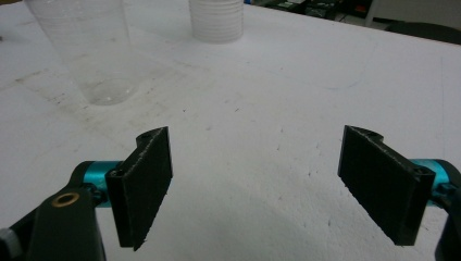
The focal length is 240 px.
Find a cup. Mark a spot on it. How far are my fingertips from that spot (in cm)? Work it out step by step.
Where the fingertips would meet: pixel (248, 144), depth ≈ 11.2 cm
Cup: pixel (82, 24), depth ≈ 16.2 cm
Forward = object depth − fingertip depth = 16.2 − 11.2 = 5.0 cm
Right of the fingertips ≈ -11.1 cm
Down from the fingertips ≈ -8.0 cm
Distance = √(forward² + right² + down²) = √(5.0² + (-11.1)² + (-8.0)²) = 14.6 cm
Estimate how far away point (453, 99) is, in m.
0.212
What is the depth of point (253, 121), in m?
0.189
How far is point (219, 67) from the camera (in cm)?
25.5
